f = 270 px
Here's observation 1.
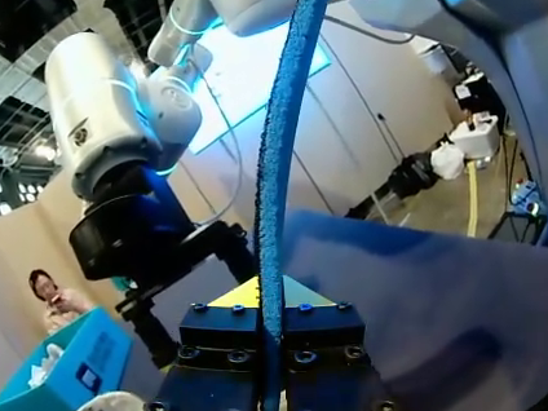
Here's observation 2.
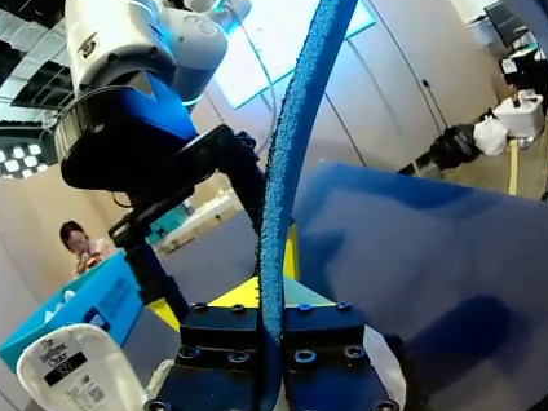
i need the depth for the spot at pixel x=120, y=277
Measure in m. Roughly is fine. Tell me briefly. About 0.6m.
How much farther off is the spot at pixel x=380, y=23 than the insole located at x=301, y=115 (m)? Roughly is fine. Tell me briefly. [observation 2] About 1.7m.
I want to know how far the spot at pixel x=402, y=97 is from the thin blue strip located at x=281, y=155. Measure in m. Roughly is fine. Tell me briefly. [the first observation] roughly 2.7m
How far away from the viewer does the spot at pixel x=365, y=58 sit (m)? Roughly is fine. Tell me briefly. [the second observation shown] It's 1.9m away.
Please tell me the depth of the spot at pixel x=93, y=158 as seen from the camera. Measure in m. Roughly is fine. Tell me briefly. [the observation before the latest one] Roughly 0.2m.
